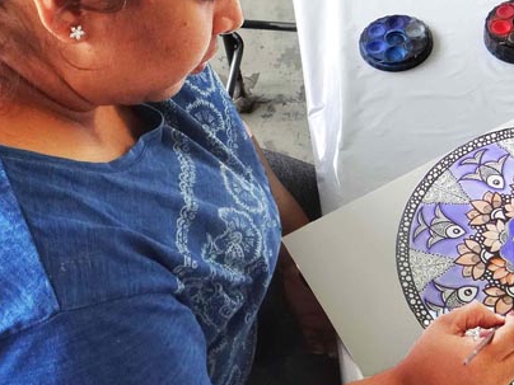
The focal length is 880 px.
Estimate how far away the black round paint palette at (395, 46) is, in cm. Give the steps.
Edges: (358, 43), (433, 43)
Actual span ≈ 8.4 cm
Apparent span = 433 − 358 = 75 px
Distance from the camera = focal length × actual span / apparent span = 880 × 8.4 / 75 = 98.6 cm
